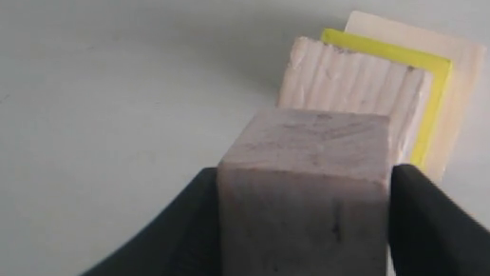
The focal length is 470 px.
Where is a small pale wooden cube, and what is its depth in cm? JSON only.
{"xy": [302, 177], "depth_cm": 9.8}
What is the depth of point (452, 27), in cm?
33.5
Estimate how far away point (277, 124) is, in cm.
12.3
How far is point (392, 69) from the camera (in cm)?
15.6
